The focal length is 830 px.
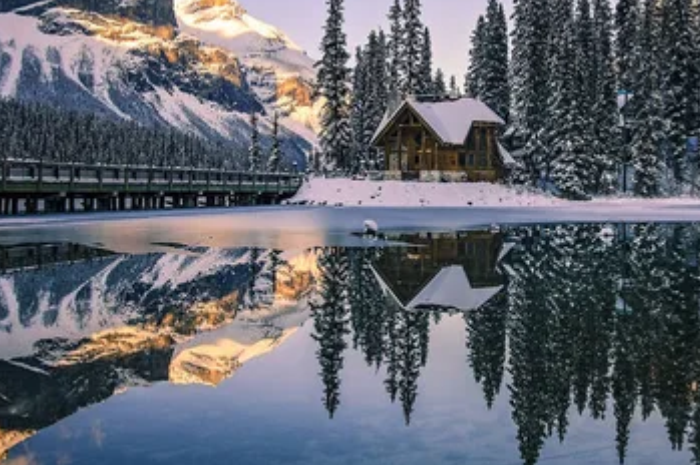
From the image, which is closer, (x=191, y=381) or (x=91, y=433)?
(x=91, y=433)

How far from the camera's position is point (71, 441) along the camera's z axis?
27.1 feet

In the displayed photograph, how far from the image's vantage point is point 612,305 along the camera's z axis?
1501 centimetres

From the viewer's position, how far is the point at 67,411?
926 centimetres

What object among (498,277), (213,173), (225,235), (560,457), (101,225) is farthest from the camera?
(213,173)

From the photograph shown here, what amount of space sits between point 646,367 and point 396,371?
3.21 m

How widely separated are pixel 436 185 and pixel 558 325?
50286 mm

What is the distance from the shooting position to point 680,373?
33.1 ft

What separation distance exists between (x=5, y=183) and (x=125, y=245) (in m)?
17.5

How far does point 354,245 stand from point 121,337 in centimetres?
1591

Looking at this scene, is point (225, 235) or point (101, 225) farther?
point (101, 225)

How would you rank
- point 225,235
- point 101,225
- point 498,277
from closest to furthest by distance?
point 498,277 < point 225,235 < point 101,225

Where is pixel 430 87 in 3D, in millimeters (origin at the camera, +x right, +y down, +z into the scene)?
(7639, -13834, 77734)

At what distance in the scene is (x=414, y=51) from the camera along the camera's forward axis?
7335cm

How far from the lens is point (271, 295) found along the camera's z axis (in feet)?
56.2

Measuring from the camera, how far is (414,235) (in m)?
33.2

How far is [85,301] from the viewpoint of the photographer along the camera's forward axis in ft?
53.7

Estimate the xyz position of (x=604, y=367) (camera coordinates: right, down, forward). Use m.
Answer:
(3.25, 1.72, 10.42)

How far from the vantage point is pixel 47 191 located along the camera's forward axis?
4537 cm

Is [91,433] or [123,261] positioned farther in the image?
[123,261]

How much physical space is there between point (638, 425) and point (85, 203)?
4852cm

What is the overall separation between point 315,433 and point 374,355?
335 cm

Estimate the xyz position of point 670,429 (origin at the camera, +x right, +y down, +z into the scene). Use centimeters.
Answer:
(323, 199, 821)
